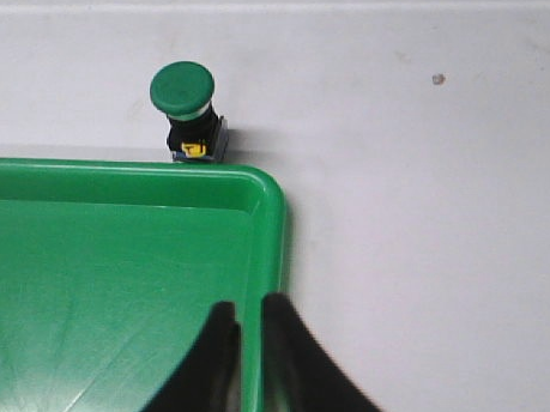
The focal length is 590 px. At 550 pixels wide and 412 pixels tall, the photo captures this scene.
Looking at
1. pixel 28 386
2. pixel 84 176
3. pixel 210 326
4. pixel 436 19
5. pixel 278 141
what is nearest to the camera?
pixel 210 326

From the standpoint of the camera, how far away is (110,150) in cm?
40.9

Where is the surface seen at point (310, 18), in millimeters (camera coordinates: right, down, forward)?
(28, -145, 455)

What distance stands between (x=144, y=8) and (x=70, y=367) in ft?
0.94

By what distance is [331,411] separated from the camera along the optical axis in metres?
0.08

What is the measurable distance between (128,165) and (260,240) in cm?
9.8

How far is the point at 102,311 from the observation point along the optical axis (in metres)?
0.35

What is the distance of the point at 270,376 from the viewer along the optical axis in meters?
0.10

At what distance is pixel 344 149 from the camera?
0.40m

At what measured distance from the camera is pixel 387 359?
0.34 meters

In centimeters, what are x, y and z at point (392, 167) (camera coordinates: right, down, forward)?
(7.7, -2.6, 39.1)

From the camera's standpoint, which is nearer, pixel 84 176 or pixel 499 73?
pixel 84 176

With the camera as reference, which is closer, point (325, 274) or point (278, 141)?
point (325, 274)

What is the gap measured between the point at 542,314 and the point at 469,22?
0.722 ft

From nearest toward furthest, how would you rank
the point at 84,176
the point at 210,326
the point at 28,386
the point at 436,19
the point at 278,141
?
the point at 210,326 → the point at 28,386 → the point at 84,176 → the point at 278,141 → the point at 436,19

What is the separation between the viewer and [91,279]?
1.197ft

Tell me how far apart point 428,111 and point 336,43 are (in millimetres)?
89

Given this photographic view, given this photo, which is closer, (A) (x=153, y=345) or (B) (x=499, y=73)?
(A) (x=153, y=345)

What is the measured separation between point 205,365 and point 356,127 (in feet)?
1.10

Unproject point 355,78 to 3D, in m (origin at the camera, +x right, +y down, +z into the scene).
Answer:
(0.058, -0.092, 0.426)

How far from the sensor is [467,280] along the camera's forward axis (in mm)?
353

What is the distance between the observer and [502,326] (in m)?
0.34

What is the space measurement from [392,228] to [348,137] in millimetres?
72
